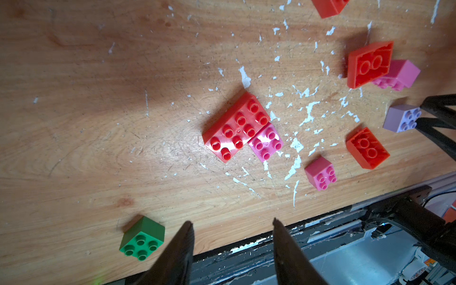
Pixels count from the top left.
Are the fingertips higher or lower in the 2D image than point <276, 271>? higher
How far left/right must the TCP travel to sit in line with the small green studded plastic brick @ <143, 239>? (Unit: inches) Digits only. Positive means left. 3.6
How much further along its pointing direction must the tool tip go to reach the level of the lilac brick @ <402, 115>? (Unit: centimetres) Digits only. 14.9
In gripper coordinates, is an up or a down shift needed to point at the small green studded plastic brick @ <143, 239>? down
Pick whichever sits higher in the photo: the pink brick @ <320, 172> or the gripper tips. the pink brick @ <320, 172>
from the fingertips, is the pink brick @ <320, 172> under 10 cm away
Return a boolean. false
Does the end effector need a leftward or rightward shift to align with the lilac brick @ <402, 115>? right
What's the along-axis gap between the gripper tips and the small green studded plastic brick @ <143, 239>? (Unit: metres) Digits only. 0.043
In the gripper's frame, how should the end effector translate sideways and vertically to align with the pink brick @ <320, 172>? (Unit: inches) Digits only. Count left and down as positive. (-4.8, 1.9)
